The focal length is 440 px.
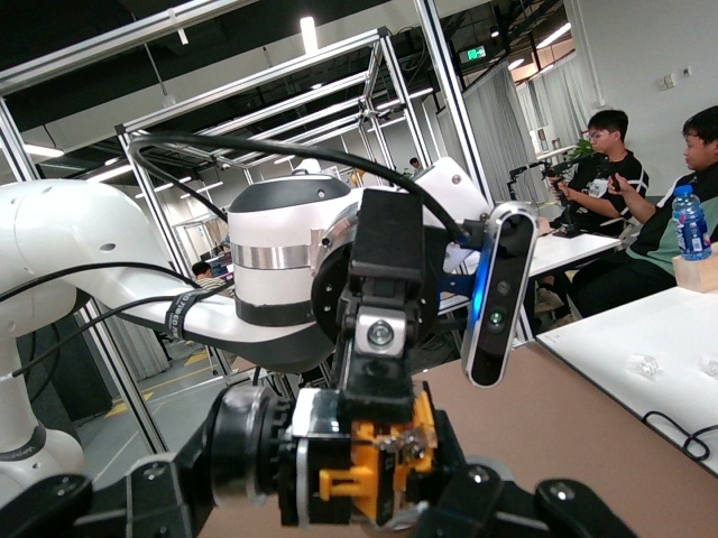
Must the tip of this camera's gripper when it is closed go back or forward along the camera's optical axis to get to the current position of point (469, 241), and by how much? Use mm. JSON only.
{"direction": "forward", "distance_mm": 55}

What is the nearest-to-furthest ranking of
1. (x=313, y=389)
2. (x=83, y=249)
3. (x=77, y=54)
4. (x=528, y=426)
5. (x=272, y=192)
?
(x=313, y=389), (x=272, y=192), (x=83, y=249), (x=528, y=426), (x=77, y=54)

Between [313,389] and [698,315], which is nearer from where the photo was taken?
[313,389]

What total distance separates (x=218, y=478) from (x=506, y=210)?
175 mm

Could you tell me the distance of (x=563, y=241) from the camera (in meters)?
2.340

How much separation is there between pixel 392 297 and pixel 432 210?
2.82 inches

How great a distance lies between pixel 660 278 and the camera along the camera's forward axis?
6.006 ft

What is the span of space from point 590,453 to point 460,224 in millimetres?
761

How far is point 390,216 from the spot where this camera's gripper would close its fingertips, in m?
0.086

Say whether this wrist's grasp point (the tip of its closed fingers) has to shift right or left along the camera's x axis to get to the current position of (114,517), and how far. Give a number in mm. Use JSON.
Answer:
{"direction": "left", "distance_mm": 48}

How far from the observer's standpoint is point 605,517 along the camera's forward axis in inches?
3.73

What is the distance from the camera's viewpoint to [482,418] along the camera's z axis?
1005 mm

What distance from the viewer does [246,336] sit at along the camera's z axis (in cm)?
35.0

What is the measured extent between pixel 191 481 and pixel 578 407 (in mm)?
985

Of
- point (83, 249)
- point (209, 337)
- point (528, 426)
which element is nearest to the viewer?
point (209, 337)

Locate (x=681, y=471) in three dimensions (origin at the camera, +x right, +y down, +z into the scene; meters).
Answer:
(0.512, 0.322, 0.689)

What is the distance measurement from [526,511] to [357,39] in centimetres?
198.5

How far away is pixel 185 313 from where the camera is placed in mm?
378

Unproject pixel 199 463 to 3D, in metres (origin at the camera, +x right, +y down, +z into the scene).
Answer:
(-0.046, 0.055, 0.122)

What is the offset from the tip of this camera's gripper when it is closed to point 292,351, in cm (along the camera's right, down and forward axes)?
(-4.4, 0.4, 18.0)

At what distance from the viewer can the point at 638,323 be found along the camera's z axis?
117.8cm

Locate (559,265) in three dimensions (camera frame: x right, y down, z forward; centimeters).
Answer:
(92.7, -2.7, 203.1)

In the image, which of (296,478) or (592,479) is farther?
(592,479)

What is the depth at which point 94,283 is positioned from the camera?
0.413m

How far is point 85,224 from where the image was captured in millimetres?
409

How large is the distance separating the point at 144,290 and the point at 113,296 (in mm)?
30

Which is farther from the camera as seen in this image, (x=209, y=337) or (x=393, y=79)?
(x=393, y=79)
